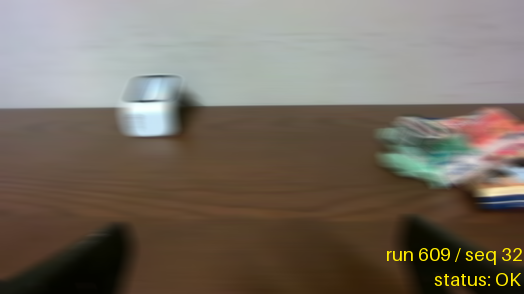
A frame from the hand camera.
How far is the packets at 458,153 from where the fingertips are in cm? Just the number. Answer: 38.1
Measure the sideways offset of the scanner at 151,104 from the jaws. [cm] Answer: left by 19.9
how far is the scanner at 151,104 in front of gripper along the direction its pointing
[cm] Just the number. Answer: 39.4
